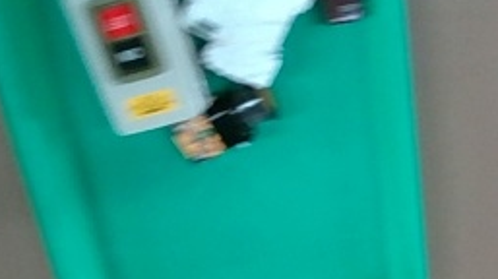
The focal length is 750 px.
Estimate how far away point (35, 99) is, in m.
0.489
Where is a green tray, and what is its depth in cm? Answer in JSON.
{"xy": [227, 274], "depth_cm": 57.7}
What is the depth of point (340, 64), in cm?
51.4
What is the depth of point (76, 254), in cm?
53.5
